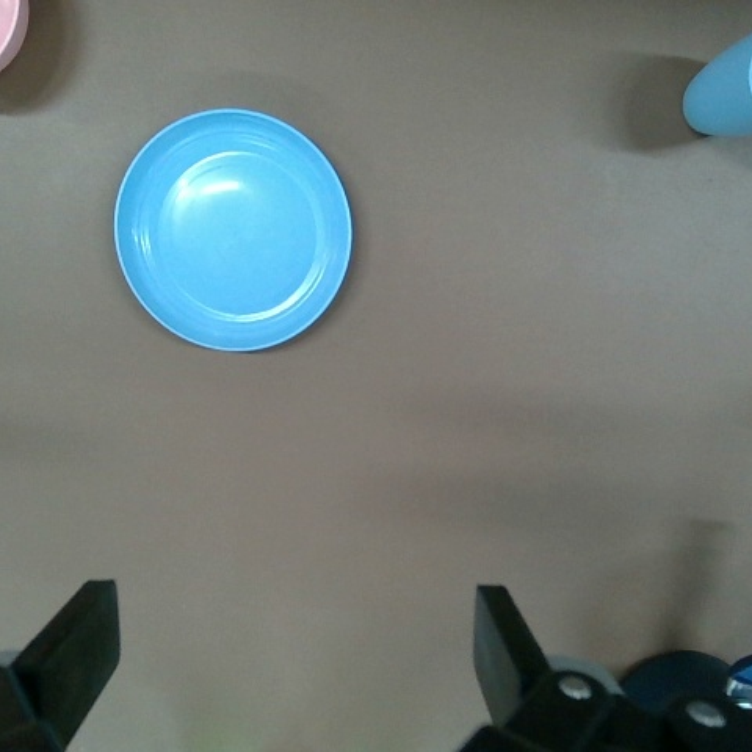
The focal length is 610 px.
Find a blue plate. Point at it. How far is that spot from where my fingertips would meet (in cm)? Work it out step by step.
Where the fingertips would meet: pixel (302, 599), depth ≈ 16.4 cm
Blue plate: pixel (232, 207), depth ≈ 52.0 cm
Ahead = object depth - fingertip depth = 52.0 - 16.4 = 35.6 cm
Right of the fingertips ≈ -8.3 cm
Down from the fingertips ≈ -20.6 cm
Distance = √(ahead² + right² + down²) = √(35.6² + (-8.3)² + (-20.6)²) = 42.0 cm
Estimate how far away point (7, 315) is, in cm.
54.2
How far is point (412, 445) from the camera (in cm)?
57.5
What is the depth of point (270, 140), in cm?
50.2
